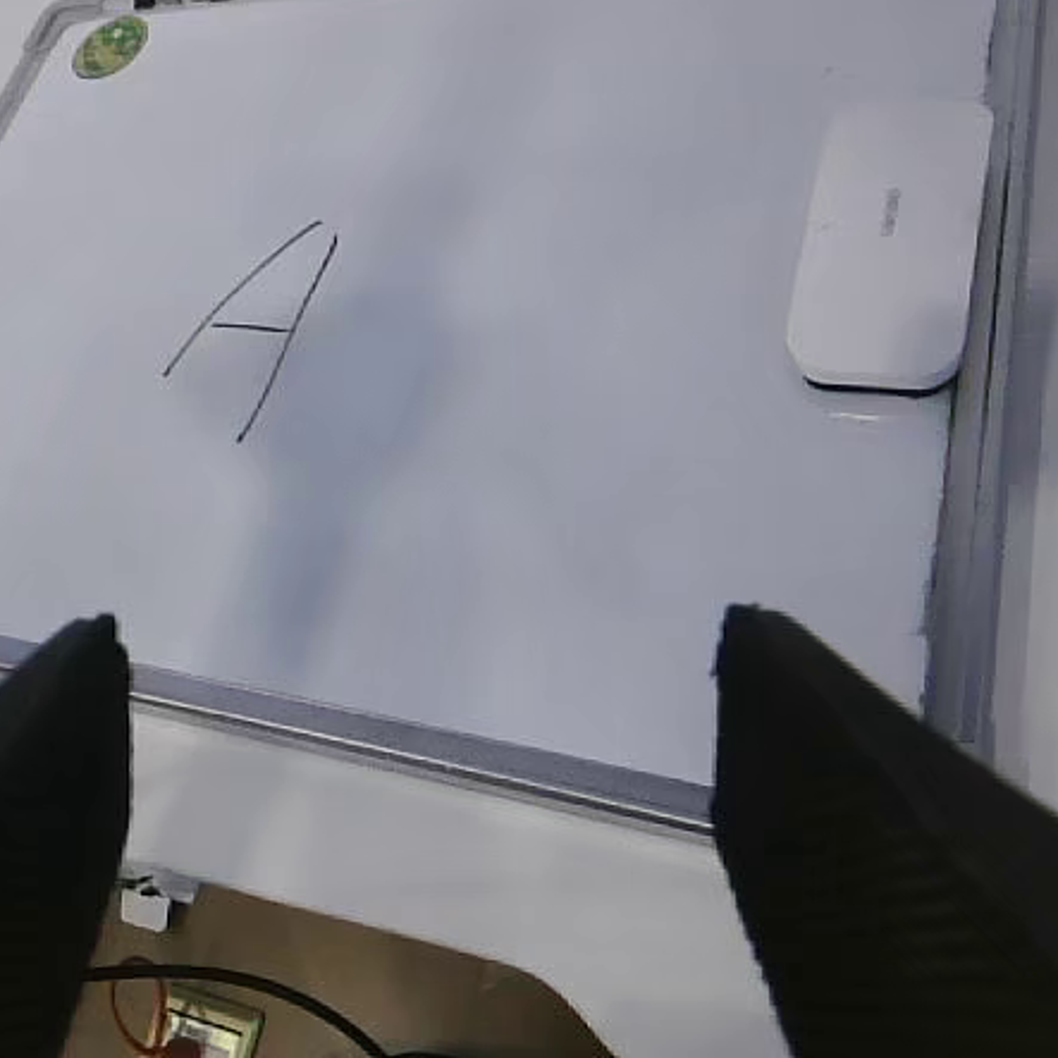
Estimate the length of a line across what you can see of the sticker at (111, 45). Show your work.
True size: about 5.6 cm
Opposite edges: (75, 73), (144, 22)
Apparent size = sqrt((144 - 75)^2 + (73 - 22)^2) = 86 px
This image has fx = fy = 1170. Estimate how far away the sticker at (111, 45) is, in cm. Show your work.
Distance = focal length * true size / apparent size = 1170 * 5.6 / 86 = 76.2 cm
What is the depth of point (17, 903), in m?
0.092
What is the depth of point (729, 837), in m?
0.114
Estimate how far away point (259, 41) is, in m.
0.711
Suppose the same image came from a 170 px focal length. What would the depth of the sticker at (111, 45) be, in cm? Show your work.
Distance = focal length * true size / apparent size = 170 * 5.6 / 86 = 11.1 cm
